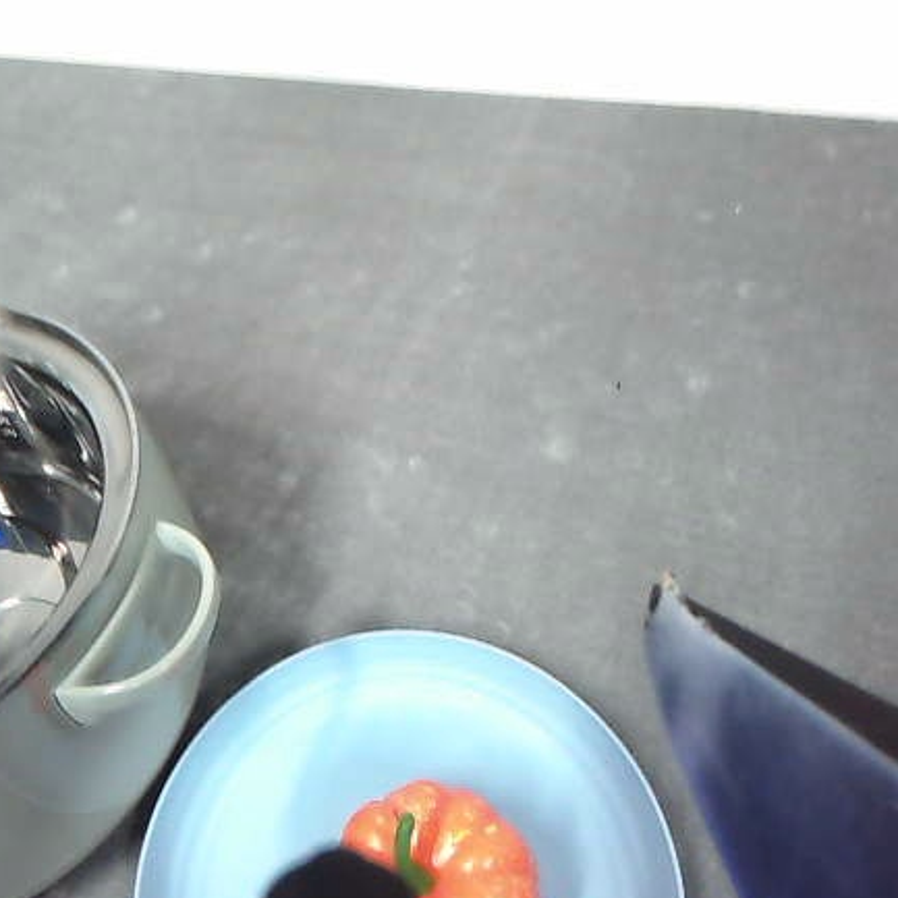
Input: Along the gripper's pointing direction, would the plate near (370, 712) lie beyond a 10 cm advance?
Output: yes
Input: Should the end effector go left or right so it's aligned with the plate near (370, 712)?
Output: right
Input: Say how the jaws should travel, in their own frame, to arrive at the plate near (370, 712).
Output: right by 2.1 cm / down by 18.8 cm / forward by 21.7 cm
